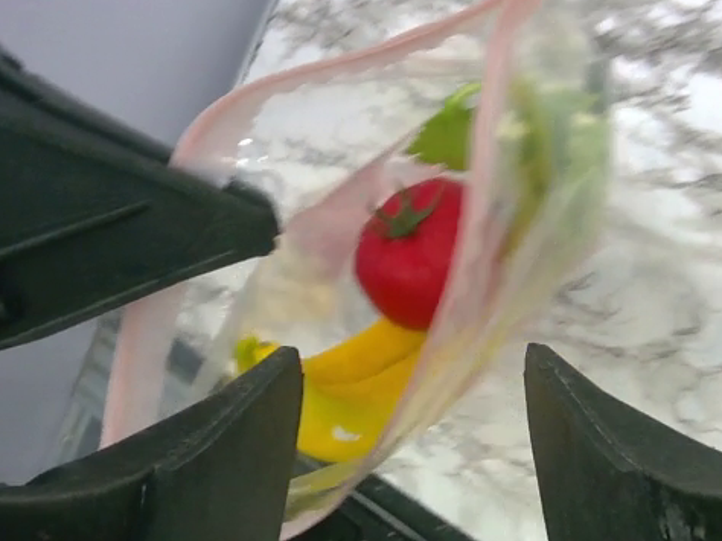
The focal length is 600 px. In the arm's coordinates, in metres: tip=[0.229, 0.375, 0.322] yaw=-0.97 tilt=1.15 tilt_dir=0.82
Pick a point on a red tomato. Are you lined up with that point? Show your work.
Red tomato: at (407, 241)
Spot straight below the gripper: (622, 398)
Offset right in the image: about -0.064 m
Offset up in the image: about 0.071 m
Image right, in the arm's axes = (cos(yaw), sin(yaw)) = (cos(-0.97), sin(-0.97)) = (0.565, -0.825)
Image up, in the arm's axes = (-sin(yaw), cos(yaw)) = (0.825, 0.565)
Move = offset right * image right + offset up * image up = -0.064 * (0.565, -0.825) + 0.071 * (0.825, 0.565) = (0.022, 0.093) m
Goal = tip + move = (0.229, 0.375) + (0.022, 0.093) = (0.251, 0.468) m
Length of the move = sqrt(0.022^2 + 0.093^2) = 0.096 m
Lined up (within 0.02 m)? 0.096 >= 0.02, so no
